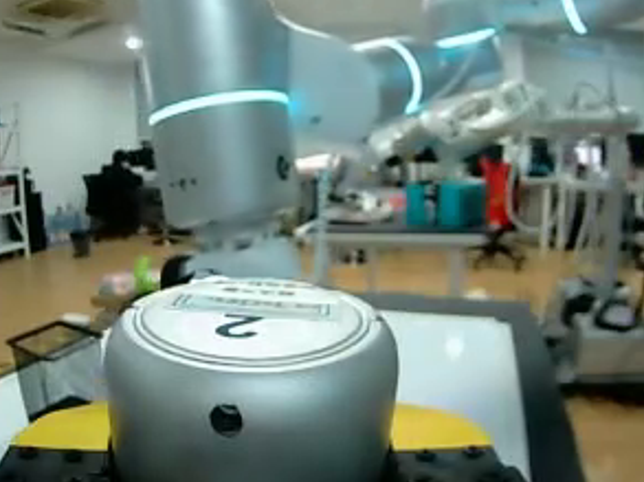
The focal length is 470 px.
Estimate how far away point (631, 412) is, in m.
1.364
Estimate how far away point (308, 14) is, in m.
4.648
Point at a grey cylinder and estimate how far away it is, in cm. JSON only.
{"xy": [216, 58], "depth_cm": 28.6}
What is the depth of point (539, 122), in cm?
145.7
